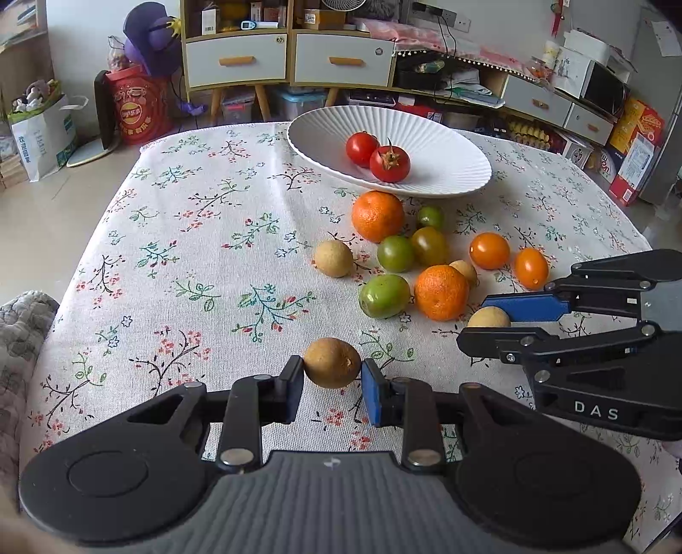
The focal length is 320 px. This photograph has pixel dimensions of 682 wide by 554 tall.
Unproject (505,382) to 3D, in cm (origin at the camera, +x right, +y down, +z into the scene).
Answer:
(11.4, 6.0, 18.0)

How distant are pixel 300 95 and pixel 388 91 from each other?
357 millimetres

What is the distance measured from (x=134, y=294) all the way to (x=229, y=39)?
41.72 inches

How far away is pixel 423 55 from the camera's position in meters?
0.918

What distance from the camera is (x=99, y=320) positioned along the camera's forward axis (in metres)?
0.182

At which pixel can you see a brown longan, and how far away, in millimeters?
(331,362), 143 millimeters

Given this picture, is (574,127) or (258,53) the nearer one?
(258,53)

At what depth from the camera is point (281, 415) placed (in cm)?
10.4

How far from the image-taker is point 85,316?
18.3 centimetres

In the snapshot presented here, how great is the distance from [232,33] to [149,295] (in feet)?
3.507

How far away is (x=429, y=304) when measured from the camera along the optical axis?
195 millimetres

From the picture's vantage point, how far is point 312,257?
0.773ft

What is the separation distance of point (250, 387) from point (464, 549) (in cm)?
8.0

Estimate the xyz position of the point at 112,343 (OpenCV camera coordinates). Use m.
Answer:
(-0.146, 0.035, 0.174)

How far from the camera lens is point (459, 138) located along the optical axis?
0.320m

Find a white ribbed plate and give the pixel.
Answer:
(448, 158)

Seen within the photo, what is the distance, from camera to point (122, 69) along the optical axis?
0.795 metres

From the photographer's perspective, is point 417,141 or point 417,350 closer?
point 417,350

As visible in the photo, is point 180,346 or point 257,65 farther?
point 257,65
